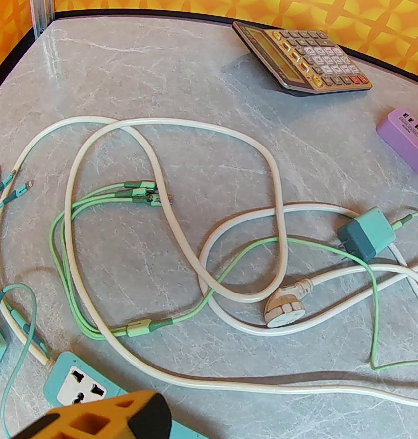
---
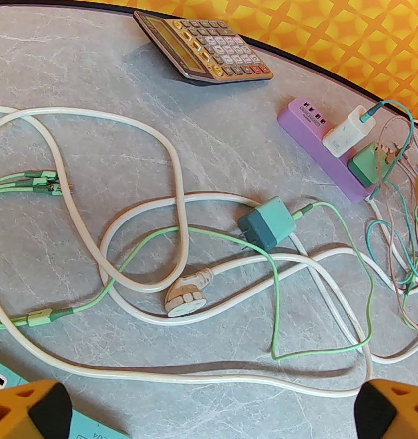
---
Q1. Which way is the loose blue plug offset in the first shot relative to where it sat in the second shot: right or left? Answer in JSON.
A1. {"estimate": "right"}

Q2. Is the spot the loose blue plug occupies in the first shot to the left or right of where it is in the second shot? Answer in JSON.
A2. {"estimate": "right"}

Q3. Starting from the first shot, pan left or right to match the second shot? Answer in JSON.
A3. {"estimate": "right"}

